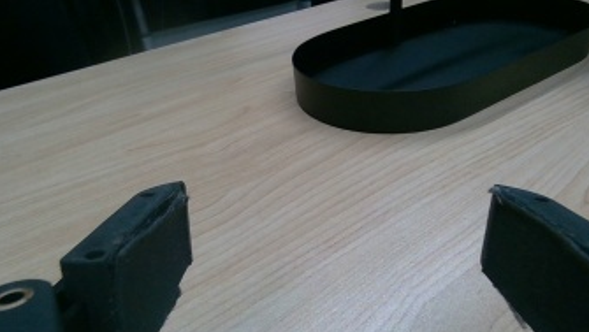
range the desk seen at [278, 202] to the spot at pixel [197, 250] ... 2.0 in
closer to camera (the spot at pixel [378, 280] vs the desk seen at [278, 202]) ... the spot at pixel [378, 280]
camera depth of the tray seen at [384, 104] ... 9.8 in
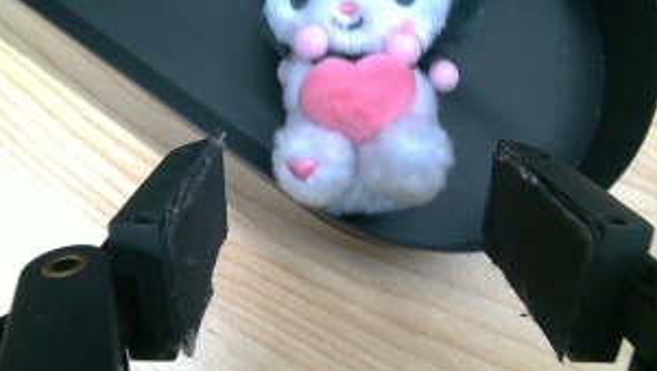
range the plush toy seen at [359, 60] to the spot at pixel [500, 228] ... 2.6 in
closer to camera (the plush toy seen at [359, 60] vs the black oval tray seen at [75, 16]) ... the plush toy
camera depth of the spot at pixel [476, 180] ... 7.1 in
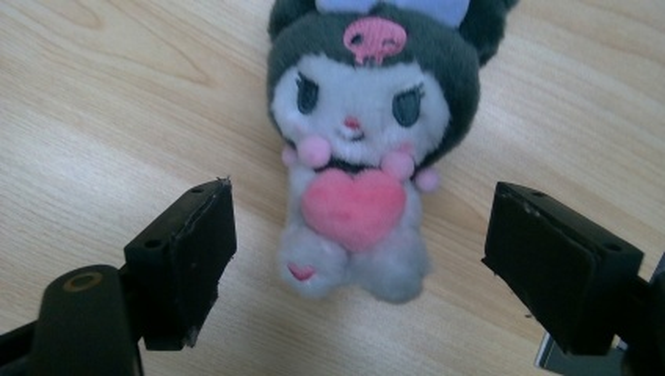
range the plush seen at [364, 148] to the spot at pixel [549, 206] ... 2.0 in
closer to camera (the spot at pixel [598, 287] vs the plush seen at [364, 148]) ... the spot at pixel [598, 287]
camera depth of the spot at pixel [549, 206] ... 3.1 in
